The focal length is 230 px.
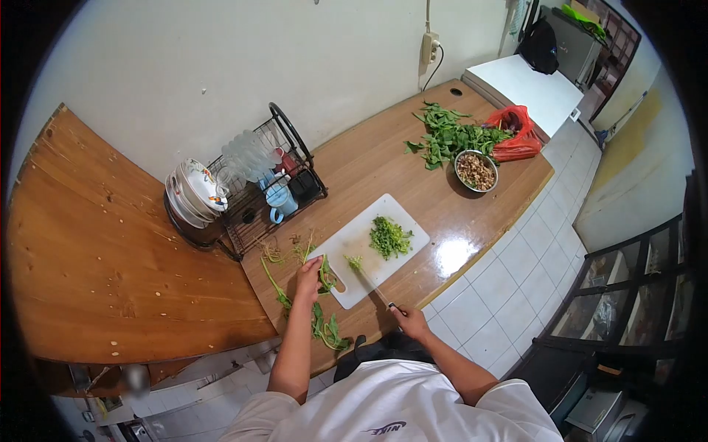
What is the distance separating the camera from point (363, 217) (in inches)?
30.87

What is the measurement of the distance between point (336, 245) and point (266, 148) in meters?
0.396

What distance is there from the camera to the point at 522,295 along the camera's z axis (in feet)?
4.057

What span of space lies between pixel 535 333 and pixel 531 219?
885mm

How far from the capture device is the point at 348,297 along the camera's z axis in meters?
0.711

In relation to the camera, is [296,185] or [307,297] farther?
[296,185]

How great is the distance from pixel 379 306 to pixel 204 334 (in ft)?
1.697

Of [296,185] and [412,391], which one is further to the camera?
[296,185]

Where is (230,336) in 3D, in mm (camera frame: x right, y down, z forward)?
(-301, 269, 446)

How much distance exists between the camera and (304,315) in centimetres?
52.7

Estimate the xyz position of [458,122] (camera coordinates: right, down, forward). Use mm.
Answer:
(468, -466, 855)

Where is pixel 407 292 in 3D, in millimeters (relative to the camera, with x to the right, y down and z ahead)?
(175, 213, 694)

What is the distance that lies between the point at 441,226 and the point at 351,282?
1.188 feet

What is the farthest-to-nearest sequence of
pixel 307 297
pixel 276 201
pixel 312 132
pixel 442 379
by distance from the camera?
1. pixel 312 132
2. pixel 276 201
3. pixel 307 297
4. pixel 442 379

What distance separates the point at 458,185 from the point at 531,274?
114.7cm

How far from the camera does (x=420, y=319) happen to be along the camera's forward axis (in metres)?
0.560

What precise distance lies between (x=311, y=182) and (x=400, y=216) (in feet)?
1.054

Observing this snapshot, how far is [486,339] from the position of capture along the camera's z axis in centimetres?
118.2

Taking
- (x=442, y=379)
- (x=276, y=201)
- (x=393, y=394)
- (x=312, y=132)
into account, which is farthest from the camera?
(x=312, y=132)

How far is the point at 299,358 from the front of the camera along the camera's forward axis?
438 mm

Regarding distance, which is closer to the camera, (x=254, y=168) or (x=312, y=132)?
(x=254, y=168)

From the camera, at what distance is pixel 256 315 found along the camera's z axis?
643 millimetres

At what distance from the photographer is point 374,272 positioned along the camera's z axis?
723mm
